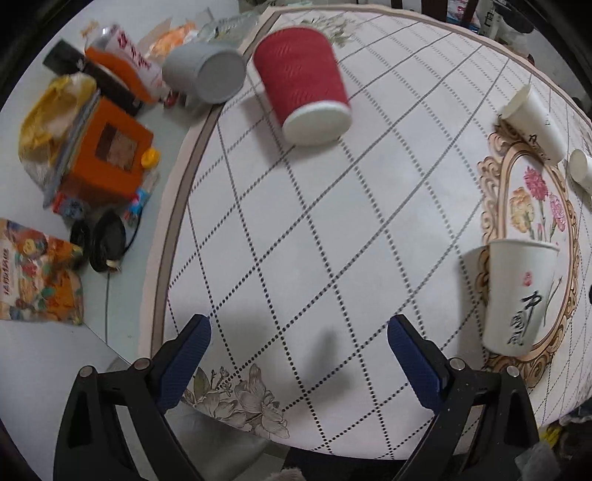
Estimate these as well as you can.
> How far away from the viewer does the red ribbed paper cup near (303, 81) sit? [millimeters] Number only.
145
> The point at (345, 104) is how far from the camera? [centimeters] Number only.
15.2
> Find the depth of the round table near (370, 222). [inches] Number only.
7.2
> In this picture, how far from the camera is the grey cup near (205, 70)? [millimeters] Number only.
177
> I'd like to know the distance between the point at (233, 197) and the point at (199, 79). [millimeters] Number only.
149
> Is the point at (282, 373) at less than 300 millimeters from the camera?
yes
